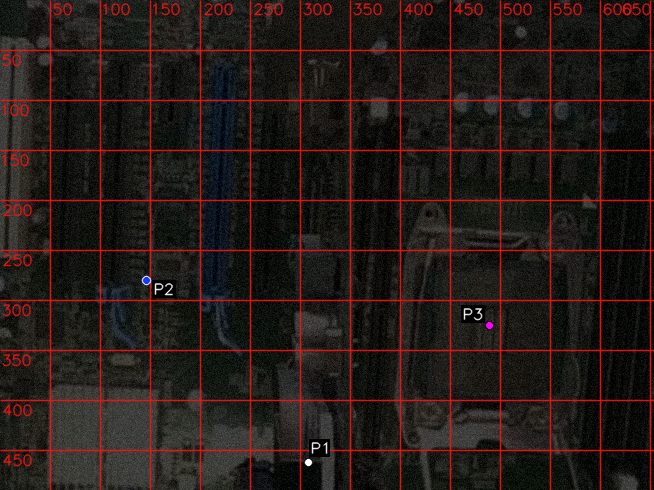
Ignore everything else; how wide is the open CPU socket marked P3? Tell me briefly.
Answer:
Around 7.6 cm, I'd say.
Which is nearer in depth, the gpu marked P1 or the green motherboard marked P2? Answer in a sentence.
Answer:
The gpu sits closer.
